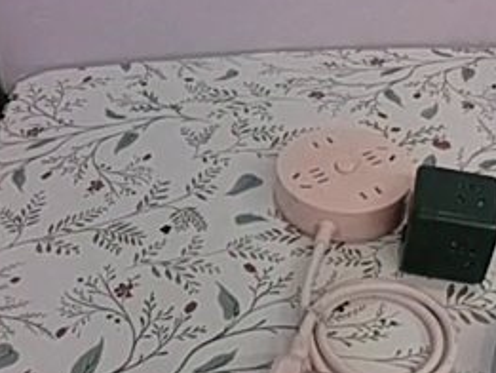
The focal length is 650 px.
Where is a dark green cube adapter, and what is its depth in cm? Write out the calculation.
Location: (451, 236)
Edges: (443, 279), (462, 172)
Size in pixels = √((462 − 443)² + (279 − 172)²) = 109 px
Real size ≈ 7.2 cm
Depth = focal length × real size ÷ size in pixels = 650 × 7.2 ÷ 109 = 42.9 cm
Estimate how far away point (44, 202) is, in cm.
47.2
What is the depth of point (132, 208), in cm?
47.1
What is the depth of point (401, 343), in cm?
39.0
